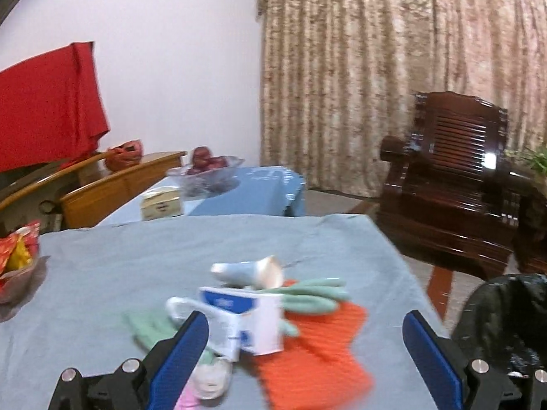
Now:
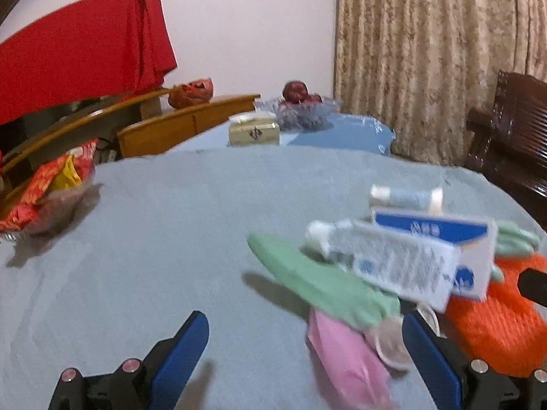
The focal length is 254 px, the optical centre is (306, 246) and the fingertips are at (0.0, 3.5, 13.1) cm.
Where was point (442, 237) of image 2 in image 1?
[231, 308]
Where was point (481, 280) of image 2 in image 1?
[260, 340]
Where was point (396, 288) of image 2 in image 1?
[212, 345]
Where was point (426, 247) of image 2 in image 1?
[220, 317]
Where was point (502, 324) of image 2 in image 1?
[299, 372]
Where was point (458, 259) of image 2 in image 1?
[241, 325]
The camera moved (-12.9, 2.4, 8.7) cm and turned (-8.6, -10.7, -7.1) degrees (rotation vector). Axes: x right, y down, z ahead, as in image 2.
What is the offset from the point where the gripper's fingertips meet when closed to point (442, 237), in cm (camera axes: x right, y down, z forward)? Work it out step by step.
Same point in image 1: (231, 308)
Lens distortion: too large to triangulate
Depth by eye ~ 16.3 cm
Right of the camera ~ 9.7 cm
Down from the camera ~ -0.7 cm
Offset = (right, down, depth) - fingertips = (9.7, -0.7, 16.3) - (0.0, 3.5, 13.1) = (9.7, -4.2, 3.2) cm
Is that point where the fingertips would close? no
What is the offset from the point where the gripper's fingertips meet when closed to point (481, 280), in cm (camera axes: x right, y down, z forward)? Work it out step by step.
Same point in image 1: (260, 340)
Lens distortion: too large to triangulate
Depth by eye ~ 13.9 cm
Right of the camera ~ 11.7 cm
Down from the camera ~ 2.3 cm
Offset = (right, down, depth) - fingertips = (11.7, 2.3, 13.9) - (0.0, 3.5, 13.1) = (11.7, -1.2, 0.8) cm
Is that point where the fingertips would close? no
